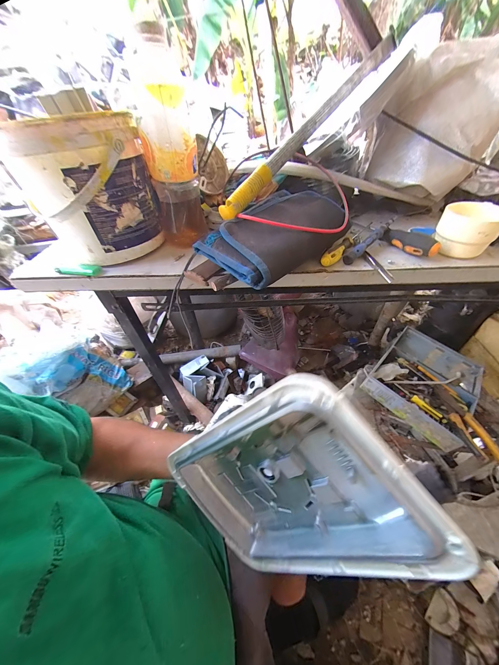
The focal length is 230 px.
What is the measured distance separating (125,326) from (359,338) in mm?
1043

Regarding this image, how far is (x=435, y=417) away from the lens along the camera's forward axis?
52.0 cm

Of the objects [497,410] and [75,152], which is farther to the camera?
[497,410]

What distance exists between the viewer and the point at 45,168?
0.292 m

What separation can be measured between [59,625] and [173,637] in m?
0.104

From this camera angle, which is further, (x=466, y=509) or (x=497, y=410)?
(x=497, y=410)

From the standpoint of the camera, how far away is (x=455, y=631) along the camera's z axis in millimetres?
533

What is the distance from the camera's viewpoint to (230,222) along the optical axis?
0.340 m

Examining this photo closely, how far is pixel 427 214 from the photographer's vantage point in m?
0.490

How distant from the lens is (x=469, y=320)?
93.0 cm

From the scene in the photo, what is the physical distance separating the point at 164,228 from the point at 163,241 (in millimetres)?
24

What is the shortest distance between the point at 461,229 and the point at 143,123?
49.1 centimetres

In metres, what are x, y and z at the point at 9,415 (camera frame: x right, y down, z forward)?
(-0.207, 0.072, 0.199)

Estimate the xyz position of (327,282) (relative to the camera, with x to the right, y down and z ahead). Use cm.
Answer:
(13.0, -8.4, 38.2)

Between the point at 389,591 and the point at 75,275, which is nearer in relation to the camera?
the point at 75,275

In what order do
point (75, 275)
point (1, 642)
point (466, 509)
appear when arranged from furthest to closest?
point (466, 509) > point (75, 275) > point (1, 642)

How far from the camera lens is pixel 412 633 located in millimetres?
552

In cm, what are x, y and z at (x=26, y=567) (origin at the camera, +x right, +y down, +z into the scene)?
(-15.7, 16.6, 16.2)

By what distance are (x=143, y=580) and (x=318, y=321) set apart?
1.233m

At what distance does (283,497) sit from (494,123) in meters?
0.624

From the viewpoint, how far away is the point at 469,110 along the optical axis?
35.8cm

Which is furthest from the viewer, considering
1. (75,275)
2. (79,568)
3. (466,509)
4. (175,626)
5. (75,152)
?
(466,509)

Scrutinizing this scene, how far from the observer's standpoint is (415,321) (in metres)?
1.186
